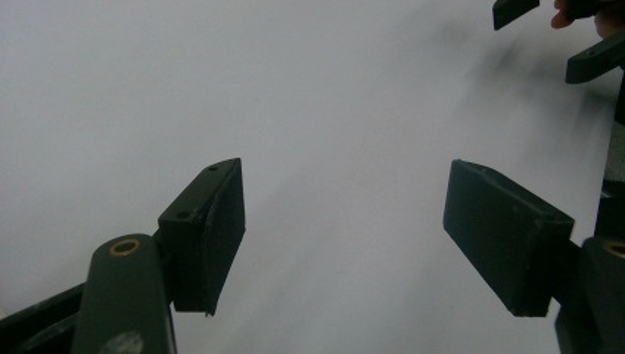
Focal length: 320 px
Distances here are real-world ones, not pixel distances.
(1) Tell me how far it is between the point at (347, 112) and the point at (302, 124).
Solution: 3.8 centimetres
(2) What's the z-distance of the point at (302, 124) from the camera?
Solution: 23.3 centimetres
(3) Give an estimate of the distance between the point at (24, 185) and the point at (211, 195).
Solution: 16.8 centimetres
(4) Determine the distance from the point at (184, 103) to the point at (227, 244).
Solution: 16.9 centimetres
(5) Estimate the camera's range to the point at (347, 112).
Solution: 24.7 centimetres
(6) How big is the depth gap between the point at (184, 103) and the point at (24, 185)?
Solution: 4.8 centimetres
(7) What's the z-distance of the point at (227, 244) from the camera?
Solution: 8.6 centimetres
